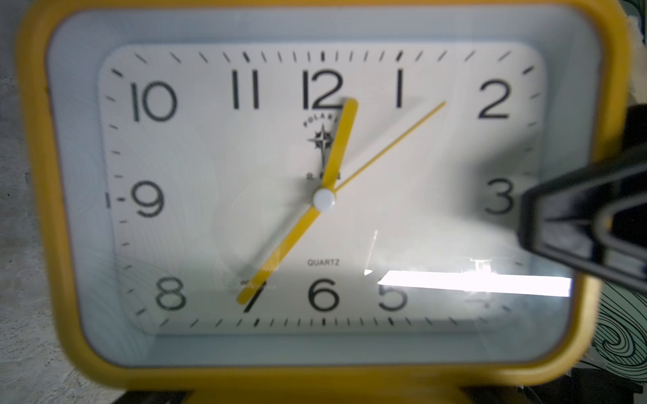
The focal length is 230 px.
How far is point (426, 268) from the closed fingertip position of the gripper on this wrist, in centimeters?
5.1

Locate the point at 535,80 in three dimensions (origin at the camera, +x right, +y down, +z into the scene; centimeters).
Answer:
(6.8, -3.7, 7.0)

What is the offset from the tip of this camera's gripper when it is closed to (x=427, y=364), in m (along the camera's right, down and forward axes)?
(0.033, -0.005, -0.026)

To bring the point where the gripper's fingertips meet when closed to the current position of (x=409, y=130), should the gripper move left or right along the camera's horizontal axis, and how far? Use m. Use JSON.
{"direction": "right", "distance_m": 0.029}

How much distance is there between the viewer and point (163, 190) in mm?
75

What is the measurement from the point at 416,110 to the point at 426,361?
73 millimetres

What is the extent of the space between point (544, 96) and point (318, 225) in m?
0.081

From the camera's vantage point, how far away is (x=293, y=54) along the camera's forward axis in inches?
2.75

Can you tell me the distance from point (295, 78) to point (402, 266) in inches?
2.61

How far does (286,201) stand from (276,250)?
16 millimetres

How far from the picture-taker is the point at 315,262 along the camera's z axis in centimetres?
7.6

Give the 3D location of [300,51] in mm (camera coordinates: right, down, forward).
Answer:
(-6, -45, 70)

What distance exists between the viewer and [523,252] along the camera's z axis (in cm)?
7.4

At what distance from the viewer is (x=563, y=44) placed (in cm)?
6.8

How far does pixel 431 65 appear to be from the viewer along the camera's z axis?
70 mm

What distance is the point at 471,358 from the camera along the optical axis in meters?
0.070

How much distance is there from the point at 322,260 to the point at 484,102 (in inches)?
2.75

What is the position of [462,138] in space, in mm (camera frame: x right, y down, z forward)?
(46, -20, 72)

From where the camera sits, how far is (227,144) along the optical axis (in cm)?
7.4

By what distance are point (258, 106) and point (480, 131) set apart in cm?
7.1

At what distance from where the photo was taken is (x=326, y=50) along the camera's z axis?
70 mm
